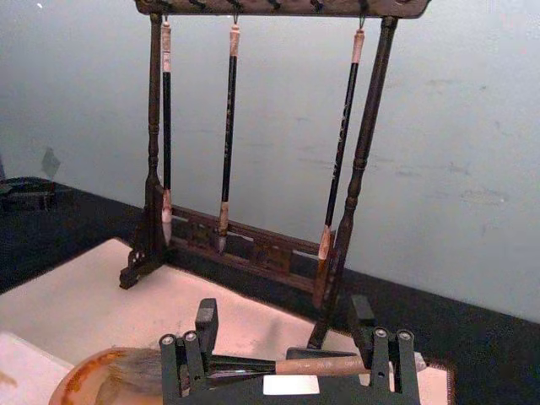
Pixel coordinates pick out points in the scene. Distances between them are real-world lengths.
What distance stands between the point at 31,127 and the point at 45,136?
0.046 metres

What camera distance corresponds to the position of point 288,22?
0.464 metres

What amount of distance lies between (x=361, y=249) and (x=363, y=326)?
0.387 metres

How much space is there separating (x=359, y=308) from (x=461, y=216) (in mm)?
368

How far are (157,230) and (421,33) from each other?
415mm

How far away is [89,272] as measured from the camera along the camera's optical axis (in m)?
0.456

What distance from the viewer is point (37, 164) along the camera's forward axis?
31.64 inches

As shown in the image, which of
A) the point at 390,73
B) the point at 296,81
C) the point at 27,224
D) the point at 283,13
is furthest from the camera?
the point at 27,224

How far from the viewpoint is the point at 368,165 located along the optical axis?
47.8 centimetres

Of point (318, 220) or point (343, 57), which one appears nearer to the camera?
point (343, 57)

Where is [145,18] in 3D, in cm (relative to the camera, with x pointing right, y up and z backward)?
(-20.8, 31.3, -56.0)

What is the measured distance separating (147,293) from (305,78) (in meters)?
0.367

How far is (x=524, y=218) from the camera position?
415mm

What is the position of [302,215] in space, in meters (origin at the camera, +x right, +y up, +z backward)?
(0.056, -0.021, -0.545)

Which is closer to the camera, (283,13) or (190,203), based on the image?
(283,13)

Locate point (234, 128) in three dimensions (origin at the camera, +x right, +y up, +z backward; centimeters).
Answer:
(-5.6, 12.3, -55.2)

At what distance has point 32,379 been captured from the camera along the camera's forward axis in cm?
30.0

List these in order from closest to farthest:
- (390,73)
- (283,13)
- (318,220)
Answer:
(283,13), (390,73), (318,220)

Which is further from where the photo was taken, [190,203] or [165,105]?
[190,203]

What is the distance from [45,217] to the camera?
613 mm

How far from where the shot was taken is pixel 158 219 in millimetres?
428

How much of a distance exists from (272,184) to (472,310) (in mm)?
341

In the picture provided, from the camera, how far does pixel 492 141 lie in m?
0.406
